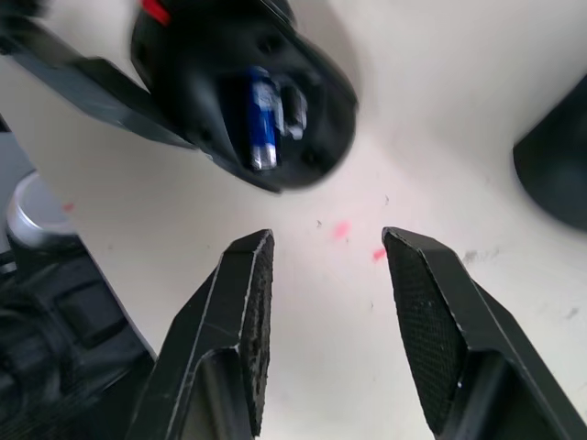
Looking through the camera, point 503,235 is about 0.130 m away.
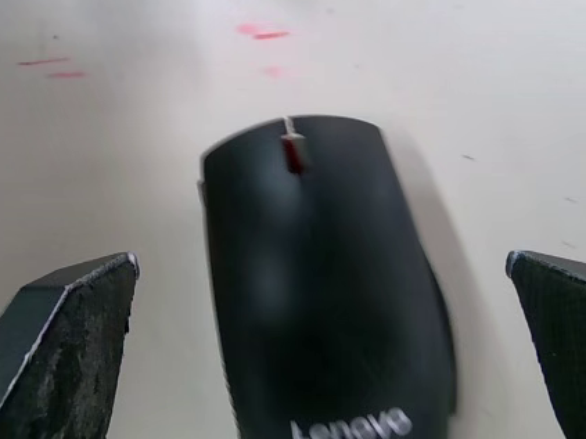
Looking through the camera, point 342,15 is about 0.229 m away.
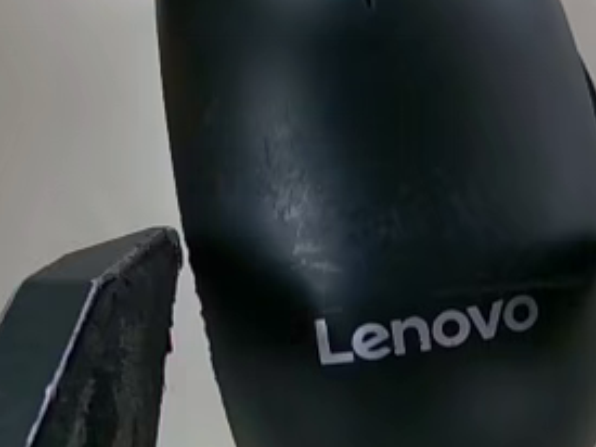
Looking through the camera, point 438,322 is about 0.094 m away.
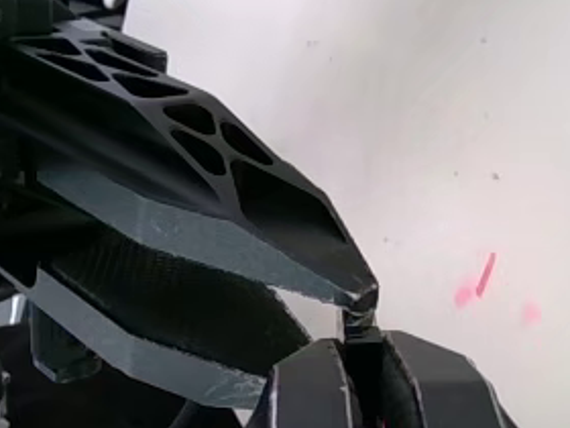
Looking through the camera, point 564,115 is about 0.230 m away.
